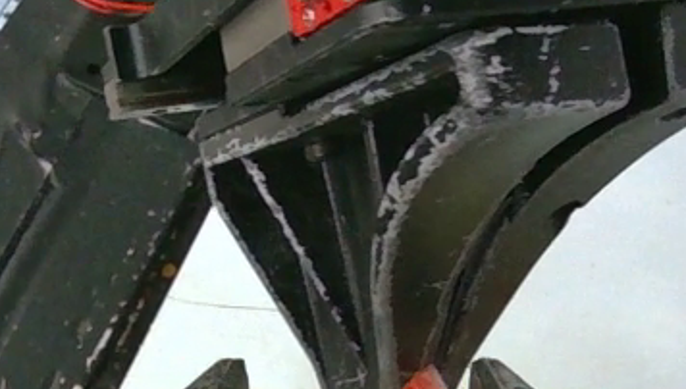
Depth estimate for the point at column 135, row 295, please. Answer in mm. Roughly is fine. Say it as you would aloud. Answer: three hundred eighty-five millimetres
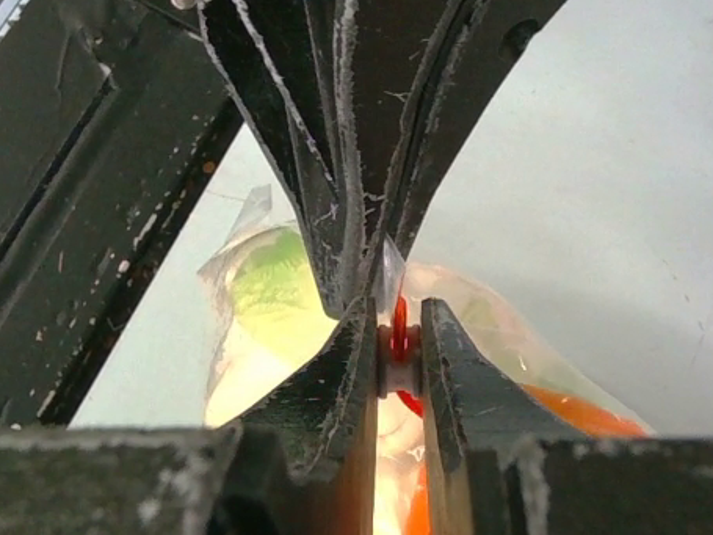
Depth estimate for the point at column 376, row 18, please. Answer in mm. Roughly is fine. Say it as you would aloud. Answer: one hundred one millimetres
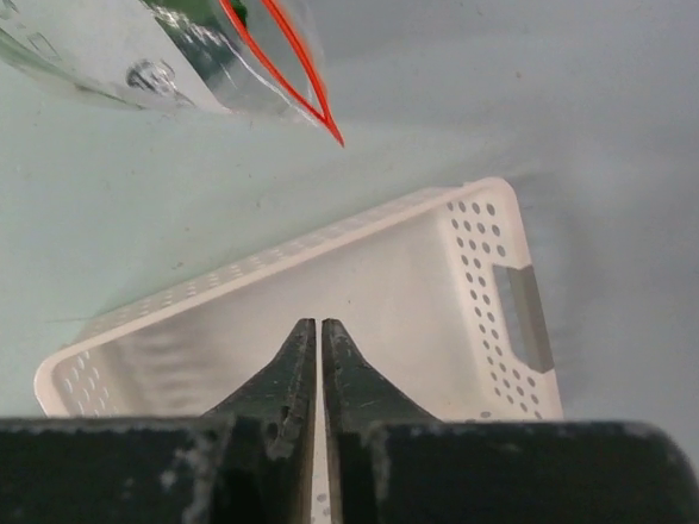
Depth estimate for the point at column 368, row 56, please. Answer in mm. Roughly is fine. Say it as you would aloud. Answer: three hundred sixty-one millimetres
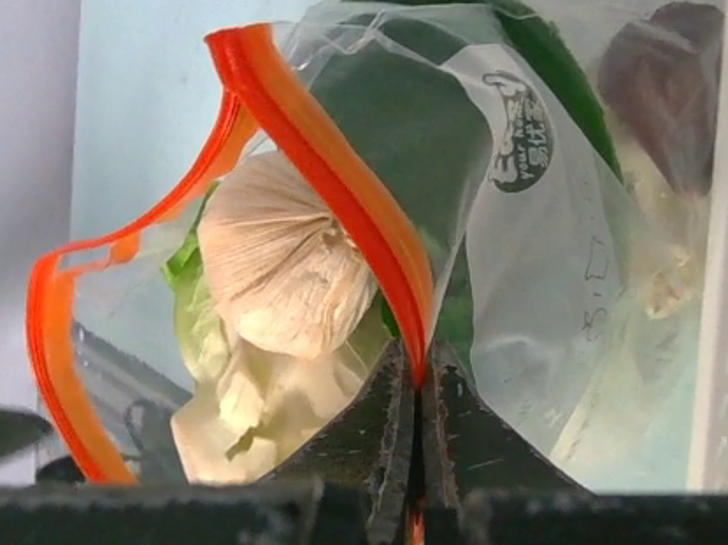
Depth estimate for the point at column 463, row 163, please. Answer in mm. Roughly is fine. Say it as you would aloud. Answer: one hundred fifty millimetres
